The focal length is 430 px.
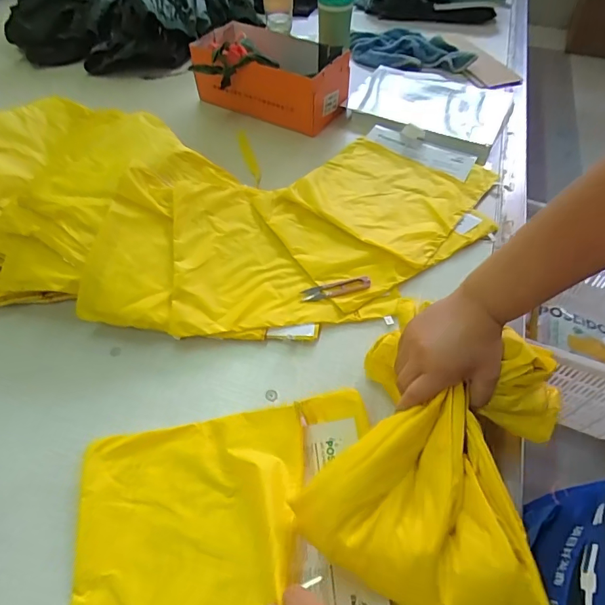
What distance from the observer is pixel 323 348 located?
21.97 inches

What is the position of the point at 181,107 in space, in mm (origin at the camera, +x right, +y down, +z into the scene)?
(-294, -474, 1042)

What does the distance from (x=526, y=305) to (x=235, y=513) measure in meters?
0.353

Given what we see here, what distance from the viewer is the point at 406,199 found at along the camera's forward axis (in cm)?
74.4

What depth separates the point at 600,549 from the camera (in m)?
0.231

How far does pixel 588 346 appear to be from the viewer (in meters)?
1.598

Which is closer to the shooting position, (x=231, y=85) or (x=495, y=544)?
(x=495, y=544)

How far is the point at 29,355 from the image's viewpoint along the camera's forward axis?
56.4 centimetres

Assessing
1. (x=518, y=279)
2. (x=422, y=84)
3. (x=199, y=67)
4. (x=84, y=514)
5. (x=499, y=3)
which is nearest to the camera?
(x=518, y=279)

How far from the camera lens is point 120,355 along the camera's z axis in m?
0.564

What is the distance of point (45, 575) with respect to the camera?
415 mm

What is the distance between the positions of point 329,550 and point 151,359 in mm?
320

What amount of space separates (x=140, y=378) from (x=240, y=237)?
25.2cm

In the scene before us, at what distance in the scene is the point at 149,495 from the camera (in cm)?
45.2

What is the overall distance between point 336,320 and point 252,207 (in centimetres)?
24.5

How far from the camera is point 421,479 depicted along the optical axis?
14.82 inches

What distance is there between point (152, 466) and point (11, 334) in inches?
11.42

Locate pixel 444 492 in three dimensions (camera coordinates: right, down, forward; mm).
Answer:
(121, 162, 366)

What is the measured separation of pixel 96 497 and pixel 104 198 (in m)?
0.389

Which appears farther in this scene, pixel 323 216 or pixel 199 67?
pixel 199 67

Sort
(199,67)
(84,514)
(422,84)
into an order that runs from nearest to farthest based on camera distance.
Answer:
1. (84,514)
2. (199,67)
3. (422,84)

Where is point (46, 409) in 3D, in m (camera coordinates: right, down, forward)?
(-0.312, 0.130, 0.522)

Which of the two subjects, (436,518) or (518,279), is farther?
(518,279)
